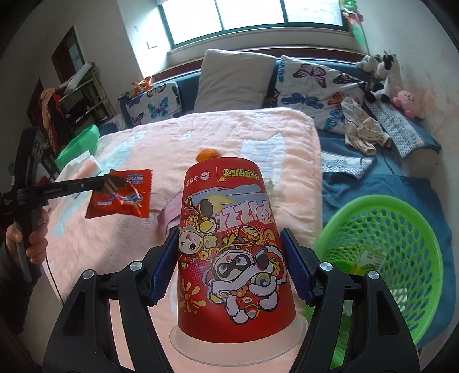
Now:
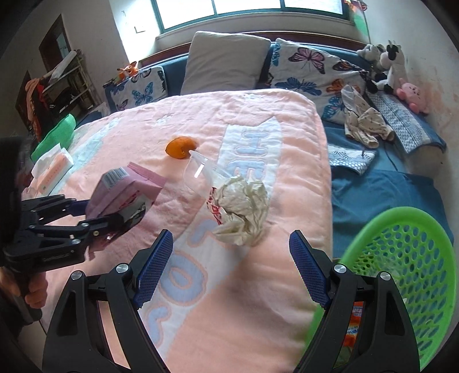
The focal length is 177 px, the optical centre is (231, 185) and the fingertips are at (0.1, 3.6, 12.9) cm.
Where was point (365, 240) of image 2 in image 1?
[345, 217]
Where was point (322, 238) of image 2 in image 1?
[313, 216]
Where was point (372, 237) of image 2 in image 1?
[351, 215]
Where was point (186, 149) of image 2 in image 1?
[213, 158]
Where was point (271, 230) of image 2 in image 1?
[277, 211]
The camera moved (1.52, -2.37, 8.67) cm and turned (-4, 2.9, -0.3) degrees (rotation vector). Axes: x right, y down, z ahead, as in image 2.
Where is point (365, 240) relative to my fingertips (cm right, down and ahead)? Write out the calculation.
Match in image 1: (345, 217)
Lens distortion: too large to triangulate
Depth ~ 12.6 cm
Right of the camera ~ 12.8 cm
Down from the camera ~ 5.2 cm
Offset = (right, down, depth) - fingertips = (12.8, 5.2, 12.6) - (0.1, 3.6, 12.9) = (12.7, 1.6, -0.3) cm
Is that point where the fingertips would close? no
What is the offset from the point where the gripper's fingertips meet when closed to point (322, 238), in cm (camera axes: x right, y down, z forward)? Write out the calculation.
Match in image 1: (313, 216)
Lens distortion: large, but it mostly cancels out here
With the camera's turn undone = (313, 216) rotated by (4, -2.9, 0.3) degrees = (302, 203)
Shift in y = 203 - 238 = -35 px
Pixels from centre = 203 - 185 = 18 px
Depth = (focal length * move down - pixels from centre * move ahead) / shift = (177 * (-2.37) - 18 * 8.67) / (-35) = (-419.49 - 156.06) / (-35) = -575.55 / (-35) = 16.4 cm
Right of the camera ~ 9.7 cm
Down from the camera ~ 5.7 cm
Offset = (right, down, depth) - fingertips = (9.7, 5.7, 16.4) - (0.1, 3.6, 12.9) = (9.6, 2.1, 3.5) cm
Is that point where the fingertips would close? no
